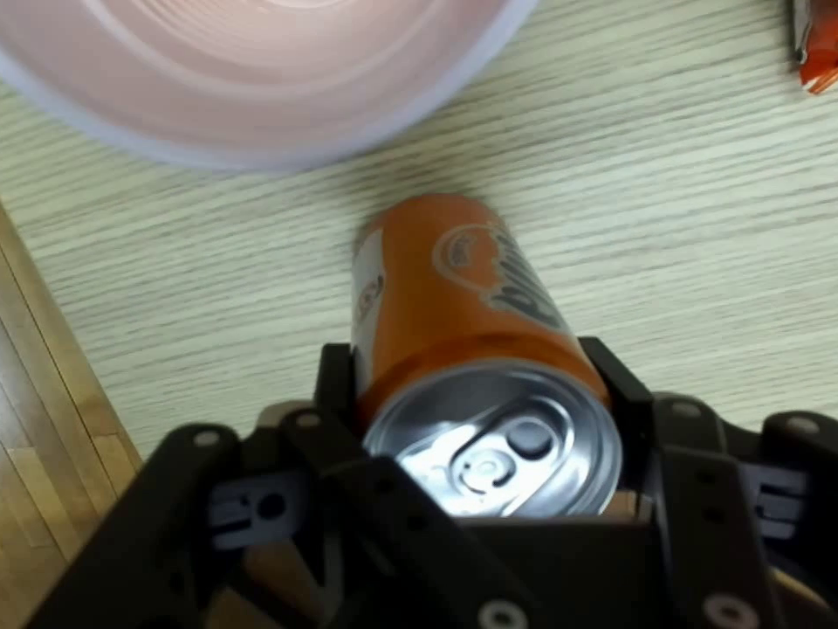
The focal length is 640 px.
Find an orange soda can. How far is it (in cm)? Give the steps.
Position in the image: (450, 279)
Edge pixels: (355, 369), (581, 347)
Size in the image = √((581 − 355)² + (369 − 347)²) = 227 px
Physical size ≈ 4.7 cm
Depth = focal length × physical size ÷ size in the image = 640 × 4.7 ÷ 227 = 13.3 cm
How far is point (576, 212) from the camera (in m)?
0.212
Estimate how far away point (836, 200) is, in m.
0.204
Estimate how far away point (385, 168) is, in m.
0.210
